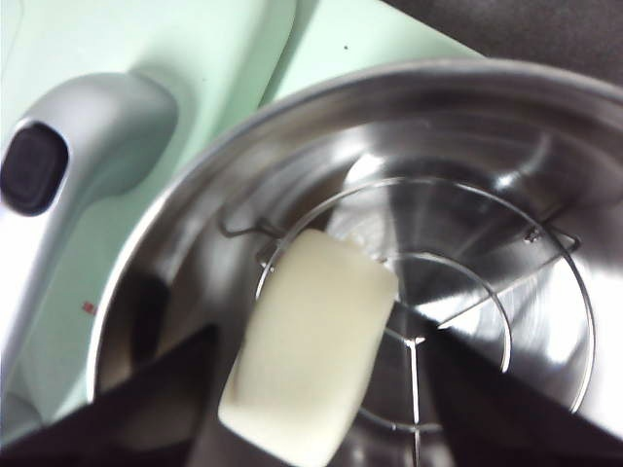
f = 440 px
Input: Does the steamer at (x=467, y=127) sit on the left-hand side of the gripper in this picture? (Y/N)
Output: N
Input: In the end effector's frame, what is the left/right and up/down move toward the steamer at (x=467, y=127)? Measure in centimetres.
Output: 3.6 cm to the right; 5.7 cm up
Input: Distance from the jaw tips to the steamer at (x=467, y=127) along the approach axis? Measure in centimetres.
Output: 0.9 cm
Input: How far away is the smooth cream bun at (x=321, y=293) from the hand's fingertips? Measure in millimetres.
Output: 22 mm
